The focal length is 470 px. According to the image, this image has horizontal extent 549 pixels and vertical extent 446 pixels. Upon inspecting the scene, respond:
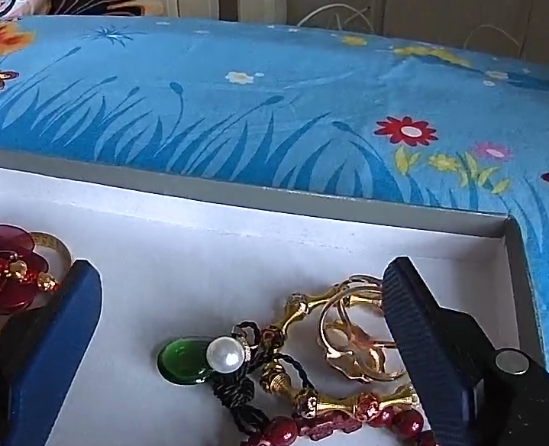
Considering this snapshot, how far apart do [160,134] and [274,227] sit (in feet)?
0.392

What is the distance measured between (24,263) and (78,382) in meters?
0.056

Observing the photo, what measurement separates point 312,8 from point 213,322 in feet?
2.216

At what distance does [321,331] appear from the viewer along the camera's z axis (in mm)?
179

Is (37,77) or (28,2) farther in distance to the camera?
(28,2)

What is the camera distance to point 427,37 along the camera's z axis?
26.79 inches

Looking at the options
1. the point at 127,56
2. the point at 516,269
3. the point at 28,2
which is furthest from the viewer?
the point at 28,2

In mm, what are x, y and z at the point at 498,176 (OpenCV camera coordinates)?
(138, -25, 267)

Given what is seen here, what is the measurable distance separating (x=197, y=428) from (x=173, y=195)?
109 mm

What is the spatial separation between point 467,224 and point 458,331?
12.3cm

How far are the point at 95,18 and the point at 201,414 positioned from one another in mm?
389

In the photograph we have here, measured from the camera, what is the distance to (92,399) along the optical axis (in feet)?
0.555

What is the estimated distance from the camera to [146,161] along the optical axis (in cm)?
27.4

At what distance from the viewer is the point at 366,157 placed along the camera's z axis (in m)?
0.277

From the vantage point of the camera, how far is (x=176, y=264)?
213mm

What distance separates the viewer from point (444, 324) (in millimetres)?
93

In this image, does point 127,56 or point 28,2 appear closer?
point 127,56

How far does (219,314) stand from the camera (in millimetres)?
198

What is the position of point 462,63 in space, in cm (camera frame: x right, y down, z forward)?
(16.4, -13.2, 36.6)

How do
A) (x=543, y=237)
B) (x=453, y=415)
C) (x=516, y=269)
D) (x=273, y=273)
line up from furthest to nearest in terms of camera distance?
(x=543, y=237) → (x=273, y=273) → (x=516, y=269) → (x=453, y=415)

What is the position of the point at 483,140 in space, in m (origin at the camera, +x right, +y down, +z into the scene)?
(0.142, -0.051, 0.292)

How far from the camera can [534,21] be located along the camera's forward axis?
0.584 meters

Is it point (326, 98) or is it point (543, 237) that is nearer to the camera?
point (543, 237)
